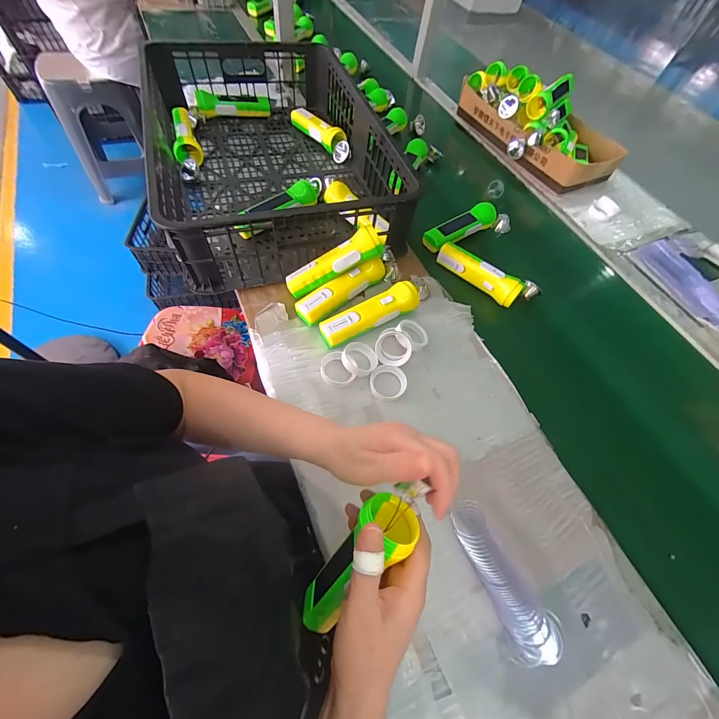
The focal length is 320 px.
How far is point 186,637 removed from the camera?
0.173 m

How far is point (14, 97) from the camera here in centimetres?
107.7

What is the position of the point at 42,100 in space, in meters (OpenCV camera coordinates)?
(-1.074, -0.876, 1.092)

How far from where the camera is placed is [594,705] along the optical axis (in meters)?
0.315

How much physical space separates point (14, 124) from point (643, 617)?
202.2 cm

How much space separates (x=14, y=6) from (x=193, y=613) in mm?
1395

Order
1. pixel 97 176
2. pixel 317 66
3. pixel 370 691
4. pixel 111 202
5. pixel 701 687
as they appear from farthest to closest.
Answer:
pixel 111 202, pixel 97 176, pixel 317 66, pixel 701 687, pixel 370 691

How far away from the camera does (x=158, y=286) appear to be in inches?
45.03

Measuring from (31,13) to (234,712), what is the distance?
1445mm

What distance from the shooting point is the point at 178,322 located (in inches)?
27.79

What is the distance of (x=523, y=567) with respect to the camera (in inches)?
14.40

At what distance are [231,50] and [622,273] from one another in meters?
0.835

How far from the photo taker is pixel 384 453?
0.264 m

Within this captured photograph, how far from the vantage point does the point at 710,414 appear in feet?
1.781

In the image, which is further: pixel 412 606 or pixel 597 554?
pixel 597 554

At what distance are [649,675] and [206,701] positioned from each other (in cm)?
43.9

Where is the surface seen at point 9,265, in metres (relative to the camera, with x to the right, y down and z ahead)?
(-1.273, -0.341, 1.171)

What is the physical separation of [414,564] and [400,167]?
1.791 feet

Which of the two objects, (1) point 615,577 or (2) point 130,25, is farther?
(2) point 130,25

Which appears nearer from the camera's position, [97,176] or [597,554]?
[597,554]

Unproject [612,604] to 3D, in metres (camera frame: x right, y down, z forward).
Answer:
(0.285, 0.275, 0.362)

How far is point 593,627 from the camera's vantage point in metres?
0.350

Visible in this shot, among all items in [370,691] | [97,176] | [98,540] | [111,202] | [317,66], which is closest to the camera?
[98,540]
